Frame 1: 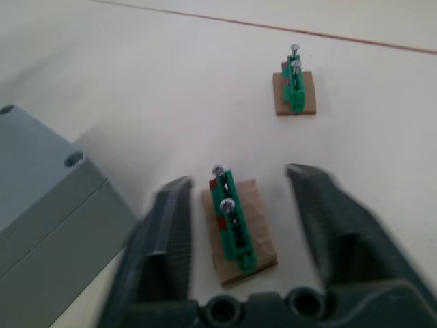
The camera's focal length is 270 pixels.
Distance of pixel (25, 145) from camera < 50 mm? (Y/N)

N.

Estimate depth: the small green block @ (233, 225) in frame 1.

Approximately 113 mm.

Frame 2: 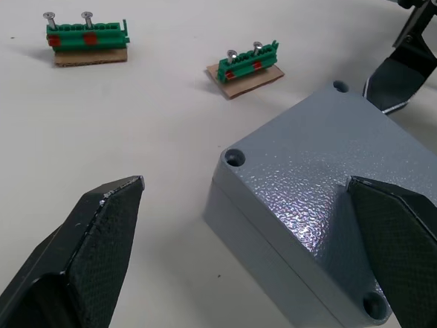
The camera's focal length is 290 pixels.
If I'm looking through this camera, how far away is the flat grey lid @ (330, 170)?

110 mm from the camera.

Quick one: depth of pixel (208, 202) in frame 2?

Somewhere near 136 mm.

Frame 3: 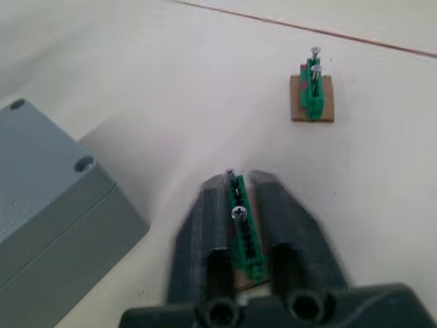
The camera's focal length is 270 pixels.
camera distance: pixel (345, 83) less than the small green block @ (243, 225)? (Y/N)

N.

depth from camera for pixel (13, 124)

Roughly 113 mm.

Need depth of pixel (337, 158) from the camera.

Roughly 151 mm from the viewpoint.

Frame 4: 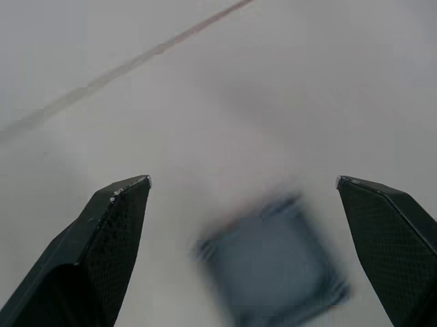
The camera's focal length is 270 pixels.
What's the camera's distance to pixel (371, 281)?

Pixel (371, 281) sits about 78 mm away.

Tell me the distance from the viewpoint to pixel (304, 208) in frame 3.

Roughly 76 mm from the viewpoint.

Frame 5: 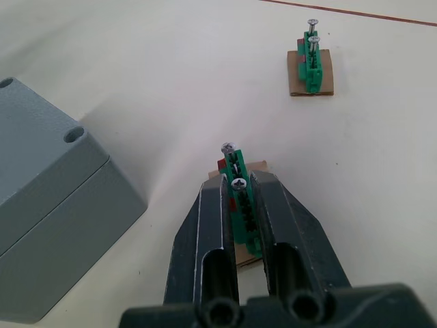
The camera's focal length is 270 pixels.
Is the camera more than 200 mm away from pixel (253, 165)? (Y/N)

N.

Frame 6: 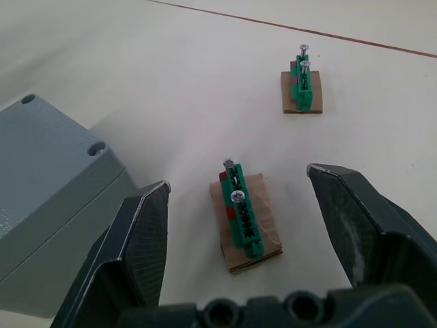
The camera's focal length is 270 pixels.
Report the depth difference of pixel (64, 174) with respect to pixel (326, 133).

About -73 mm.

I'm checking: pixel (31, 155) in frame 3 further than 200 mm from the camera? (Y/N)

N.

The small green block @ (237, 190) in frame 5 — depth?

106 mm or so.

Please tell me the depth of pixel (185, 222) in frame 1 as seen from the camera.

The camera is 83 mm from pixel (185, 222) in frame 1.

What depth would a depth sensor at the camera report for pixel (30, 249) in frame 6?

Its depth is about 94 mm.

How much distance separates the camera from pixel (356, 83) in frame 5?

169 mm from the camera.

